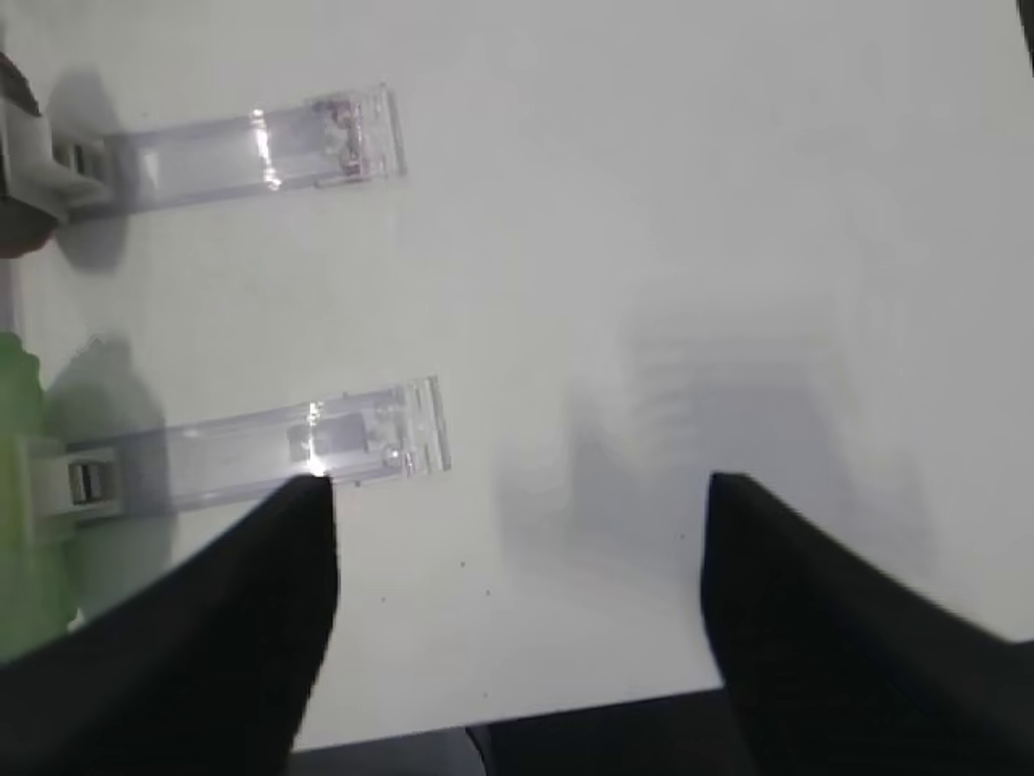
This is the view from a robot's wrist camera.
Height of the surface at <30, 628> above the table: 1.9 inches.
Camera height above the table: 12.7 inches.
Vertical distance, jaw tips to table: 7.8 inches.
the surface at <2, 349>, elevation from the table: 2.0 inches.
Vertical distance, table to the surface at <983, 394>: 0.0 inches.
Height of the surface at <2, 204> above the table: 1.8 inches.
